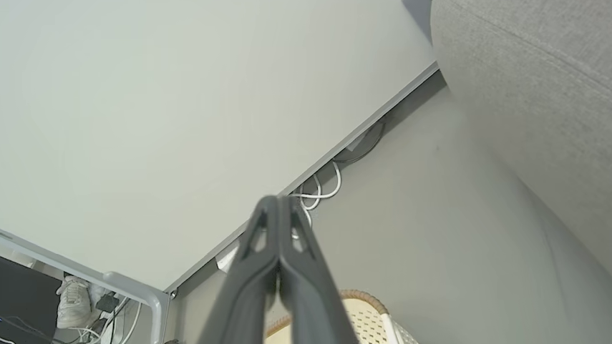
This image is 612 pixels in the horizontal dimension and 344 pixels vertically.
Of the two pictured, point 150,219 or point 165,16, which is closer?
point 165,16

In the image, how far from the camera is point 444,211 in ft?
2.014

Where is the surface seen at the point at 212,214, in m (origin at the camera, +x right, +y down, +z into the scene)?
(-0.227, 0.102, 0.828)

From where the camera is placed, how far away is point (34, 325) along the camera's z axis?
151.6 cm

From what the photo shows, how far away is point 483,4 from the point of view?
306 mm

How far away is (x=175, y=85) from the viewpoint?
2.082 ft

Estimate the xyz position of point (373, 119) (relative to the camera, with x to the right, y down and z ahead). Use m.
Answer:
(0.142, -0.112, 0.769)

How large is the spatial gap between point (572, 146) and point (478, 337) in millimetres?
344

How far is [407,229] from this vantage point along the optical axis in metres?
0.644

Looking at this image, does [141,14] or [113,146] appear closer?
[141,14]

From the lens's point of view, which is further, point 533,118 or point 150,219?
point 150,219

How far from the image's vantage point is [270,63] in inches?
25.58

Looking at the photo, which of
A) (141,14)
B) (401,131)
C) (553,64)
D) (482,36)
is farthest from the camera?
(401,131)

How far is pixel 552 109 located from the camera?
239 mm

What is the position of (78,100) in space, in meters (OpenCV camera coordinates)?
(-0.414, -0.131, 0.610)

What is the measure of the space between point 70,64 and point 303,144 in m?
0.459

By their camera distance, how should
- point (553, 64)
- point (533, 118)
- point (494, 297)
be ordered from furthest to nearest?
point (494, 297) → point (533, 118) → point (553, 64)

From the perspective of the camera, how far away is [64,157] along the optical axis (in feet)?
2.188

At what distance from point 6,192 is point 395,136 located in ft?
2.782

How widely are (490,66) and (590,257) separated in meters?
0.314

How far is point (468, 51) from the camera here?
12.93 inches

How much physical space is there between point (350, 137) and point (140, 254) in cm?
59.8

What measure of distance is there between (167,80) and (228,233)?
41.3 centimetres
